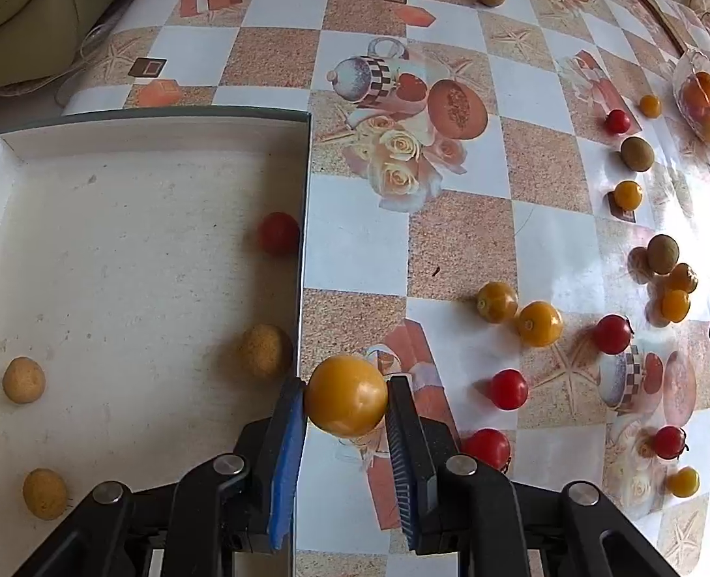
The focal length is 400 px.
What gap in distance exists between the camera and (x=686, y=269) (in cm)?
20.8

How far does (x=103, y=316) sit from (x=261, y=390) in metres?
0.093

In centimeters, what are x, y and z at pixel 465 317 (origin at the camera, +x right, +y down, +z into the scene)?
(5.8, 1.5, 20.6)

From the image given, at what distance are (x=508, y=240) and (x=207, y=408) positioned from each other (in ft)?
0.608

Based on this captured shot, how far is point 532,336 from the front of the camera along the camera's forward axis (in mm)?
191

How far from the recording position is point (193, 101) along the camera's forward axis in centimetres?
22.9

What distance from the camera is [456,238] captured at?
21.8 centimetres

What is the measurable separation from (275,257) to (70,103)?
0.209 metres

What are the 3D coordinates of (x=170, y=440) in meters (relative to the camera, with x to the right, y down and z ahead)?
(-0.088, 0.073, 0.169)

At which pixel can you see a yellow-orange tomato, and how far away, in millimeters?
(346,394), 110 millimeters

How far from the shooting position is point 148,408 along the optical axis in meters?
0.172

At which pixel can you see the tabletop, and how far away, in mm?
(467, 244), 218 mm

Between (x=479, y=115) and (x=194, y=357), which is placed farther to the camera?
(x=479, y=115)

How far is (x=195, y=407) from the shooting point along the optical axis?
0.576 ft

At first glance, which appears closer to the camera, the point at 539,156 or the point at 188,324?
the point at 188,324

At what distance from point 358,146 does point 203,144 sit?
0.092 meters

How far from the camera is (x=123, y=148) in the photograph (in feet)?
0.672

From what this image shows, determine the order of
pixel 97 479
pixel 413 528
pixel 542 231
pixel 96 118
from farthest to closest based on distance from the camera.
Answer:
pixel 542 231
pixel 96 118
pixel 97 479
pixel 413 528

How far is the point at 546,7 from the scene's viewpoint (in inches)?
11.68

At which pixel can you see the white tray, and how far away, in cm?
(121,127), 18.8 cm

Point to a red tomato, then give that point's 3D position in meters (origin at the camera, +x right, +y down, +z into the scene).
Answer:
(278, 233), at (-0.037, -0.026, 0.189)
